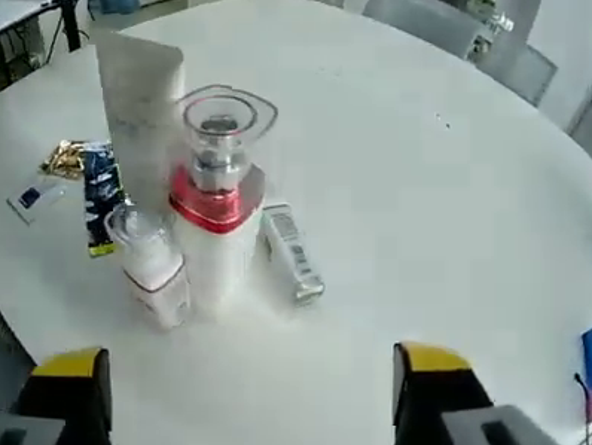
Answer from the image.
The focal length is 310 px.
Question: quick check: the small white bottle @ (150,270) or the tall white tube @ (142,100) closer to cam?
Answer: The tall white tube.

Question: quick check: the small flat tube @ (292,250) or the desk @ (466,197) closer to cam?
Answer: The small flat tube.

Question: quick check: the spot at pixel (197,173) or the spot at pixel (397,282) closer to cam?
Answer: The spot at pixel (197,173).

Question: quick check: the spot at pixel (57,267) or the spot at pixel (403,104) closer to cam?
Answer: The spot at pixel (57,267).

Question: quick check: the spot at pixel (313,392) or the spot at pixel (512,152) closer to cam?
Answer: The spot at pixel (313,392).

